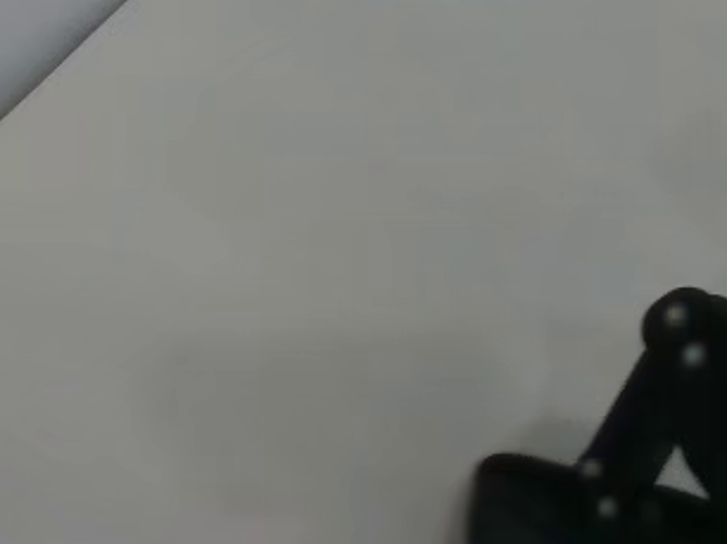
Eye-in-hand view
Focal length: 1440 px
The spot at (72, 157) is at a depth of 485 mm.
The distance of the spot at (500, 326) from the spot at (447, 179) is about 67 mm.
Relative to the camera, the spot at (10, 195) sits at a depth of 468 mm.
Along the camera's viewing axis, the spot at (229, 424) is 418 mm out.
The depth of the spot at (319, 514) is 401 mm.
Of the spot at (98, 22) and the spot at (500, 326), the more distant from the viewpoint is the spot at (98, 22).
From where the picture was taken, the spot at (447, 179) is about 505 mm away.
